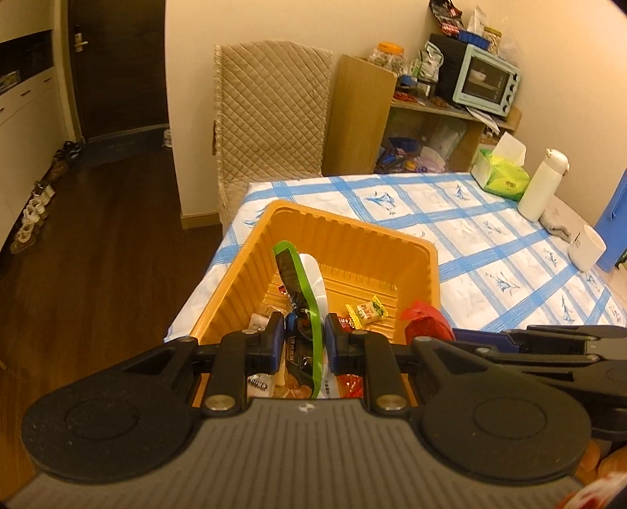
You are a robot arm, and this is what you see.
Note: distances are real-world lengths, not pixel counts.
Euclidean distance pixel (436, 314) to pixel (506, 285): 13.4 inches.
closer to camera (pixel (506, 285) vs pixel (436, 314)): Pixel (436, 314).
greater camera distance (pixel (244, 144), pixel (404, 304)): Pixel (244, 144).
